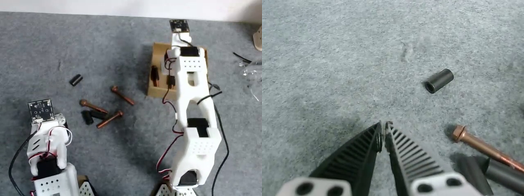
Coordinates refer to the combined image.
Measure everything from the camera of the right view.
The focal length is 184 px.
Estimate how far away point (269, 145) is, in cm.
21.0
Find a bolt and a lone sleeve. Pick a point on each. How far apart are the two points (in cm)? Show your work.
Bolt: at (483, 148), depth ~ 18.0 cm
Lone sleeve: at (438, 80), depth ~ 22.9 cm
Offset in the image plane ~ 7.7 cm
Depth offset = 22.9 - 18.0 = 4.9 cm
Straight-line distance = sqrt(offset in the image plane**2 + depth offset**2) = sqrt(7.7**2 + 4.9**2) = 9.1 cm
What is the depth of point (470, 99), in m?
0.224
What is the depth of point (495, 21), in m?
0.316
